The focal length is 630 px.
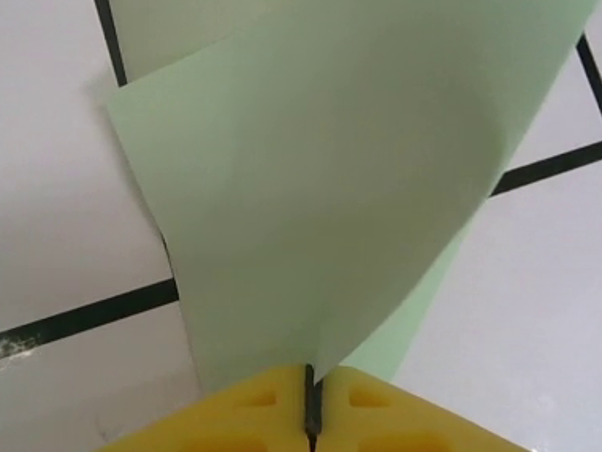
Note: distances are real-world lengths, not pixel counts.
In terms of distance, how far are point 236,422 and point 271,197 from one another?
47mm

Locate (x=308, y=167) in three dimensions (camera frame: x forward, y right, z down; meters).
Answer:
(0.116, 0.001, -0.011)

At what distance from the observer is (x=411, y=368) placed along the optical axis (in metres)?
0.12

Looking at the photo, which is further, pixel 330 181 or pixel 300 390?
pixel 330 181

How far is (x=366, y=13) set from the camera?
12.4 cm

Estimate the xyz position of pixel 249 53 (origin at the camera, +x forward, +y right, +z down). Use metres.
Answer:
(0.116, -0.010, -0.033)

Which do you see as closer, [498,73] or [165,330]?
[165,330]

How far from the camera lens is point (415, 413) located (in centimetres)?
7.8

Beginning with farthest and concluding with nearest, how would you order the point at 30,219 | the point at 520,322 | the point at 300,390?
the point at 520,322 → the point at 30,219 → the point at 300,390

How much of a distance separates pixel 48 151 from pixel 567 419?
111mm

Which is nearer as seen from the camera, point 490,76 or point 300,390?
point 300,390

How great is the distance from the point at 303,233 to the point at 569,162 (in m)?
0.06

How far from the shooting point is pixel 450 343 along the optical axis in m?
0.12

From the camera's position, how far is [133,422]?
106 millimetres

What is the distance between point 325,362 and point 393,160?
0.04 metres

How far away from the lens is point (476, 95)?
0.13m

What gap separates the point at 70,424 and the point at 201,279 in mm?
31

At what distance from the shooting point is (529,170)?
0.13 metres

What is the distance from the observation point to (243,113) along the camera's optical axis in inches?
4.48

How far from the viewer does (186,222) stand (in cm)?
11.0

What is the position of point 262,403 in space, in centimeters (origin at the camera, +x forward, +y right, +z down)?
(8.1, -0.5, 2.2)

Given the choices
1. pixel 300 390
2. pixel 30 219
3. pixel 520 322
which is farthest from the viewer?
pixel 520 322

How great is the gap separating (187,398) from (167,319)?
0.54 inches
